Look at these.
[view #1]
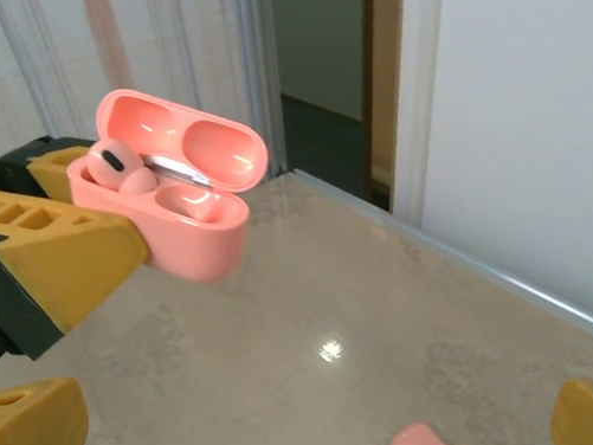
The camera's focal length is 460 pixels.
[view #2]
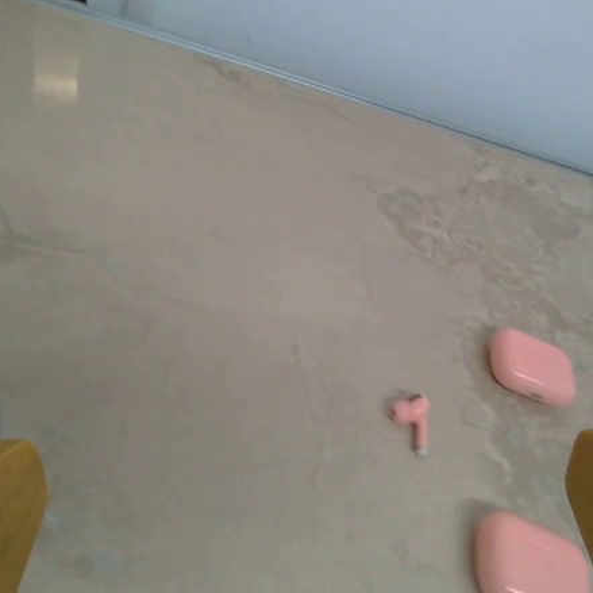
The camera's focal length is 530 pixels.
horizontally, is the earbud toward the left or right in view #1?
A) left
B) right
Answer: A
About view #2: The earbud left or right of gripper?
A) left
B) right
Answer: B
